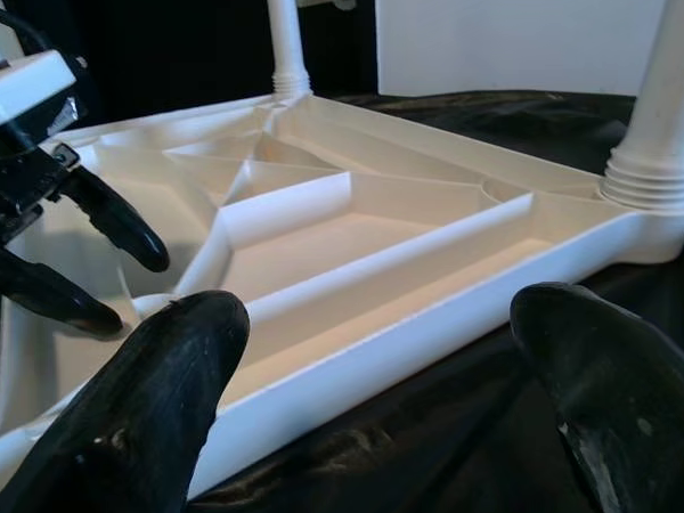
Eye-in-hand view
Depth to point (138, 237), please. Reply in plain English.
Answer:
About 0.26 m.
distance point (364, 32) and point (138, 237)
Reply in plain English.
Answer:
Just about 0.65 m.
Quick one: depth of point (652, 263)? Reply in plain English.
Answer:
Point (652, 263) sits about 0.27 m away.
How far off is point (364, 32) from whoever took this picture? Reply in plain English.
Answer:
Approximately 0.77 m.
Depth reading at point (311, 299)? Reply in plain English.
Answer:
It's roughly 0.22 m from the lens.
